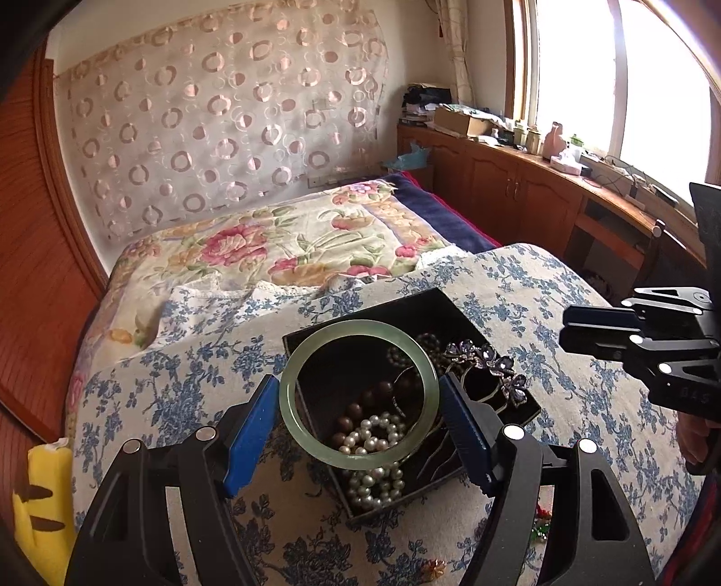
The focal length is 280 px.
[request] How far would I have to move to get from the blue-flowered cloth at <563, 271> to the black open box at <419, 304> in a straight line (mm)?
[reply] 282 millimetres
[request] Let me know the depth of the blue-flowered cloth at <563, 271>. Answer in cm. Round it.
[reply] 33 centimetres
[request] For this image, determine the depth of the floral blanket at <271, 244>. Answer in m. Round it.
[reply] 0.95 metres
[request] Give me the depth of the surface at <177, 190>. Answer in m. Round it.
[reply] 1.47 metres
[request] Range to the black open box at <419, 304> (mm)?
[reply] 218 millimetres
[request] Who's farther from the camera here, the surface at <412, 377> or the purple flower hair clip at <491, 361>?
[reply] the surface at <412, 377>
